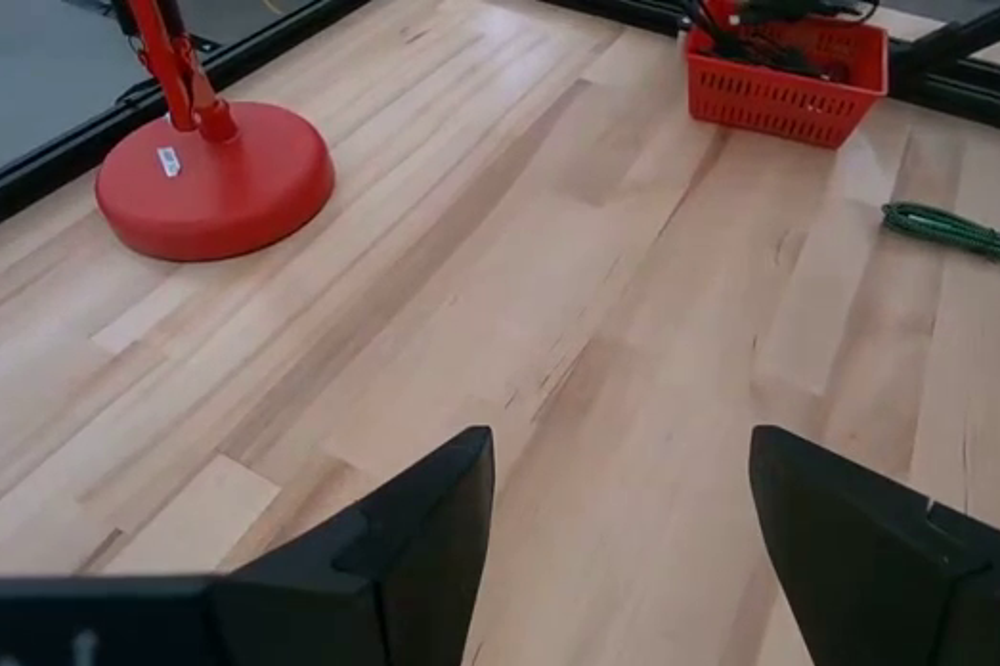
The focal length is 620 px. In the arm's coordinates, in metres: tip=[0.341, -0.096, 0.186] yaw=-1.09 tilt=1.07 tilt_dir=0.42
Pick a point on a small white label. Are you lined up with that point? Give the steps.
Small white label: at (169, 159)
Spot straight below the gripper: below the picture
Error right in the picture: about -0.266 m
Error up in the picture: about 0.312 m
Picture right, in the arm's axes = (cos(yaw), sin(yaw)) = (cos(-1.09), sin(-1.09)) = (0.462, -0.887)
Picture up, in the arm's axes = (-sin(yaw), cos(yaw)) = (0.887, 0.462)
Move = error right * picture right + error up * picture up = -0.266 * (0.462, -0.887) + 0.312 * (0.887, 0.462) = (0.154, 0.380) m
New position = tip + move = (0.341, -0.096) + (0.154, 0.380) = (0.495, 0.284) m
Distance to move = sqrt(0.154^2 + 0.380^2) = 0.410 m
Lined up (within 0.02 m)? 0.410 >= 0.02, so no
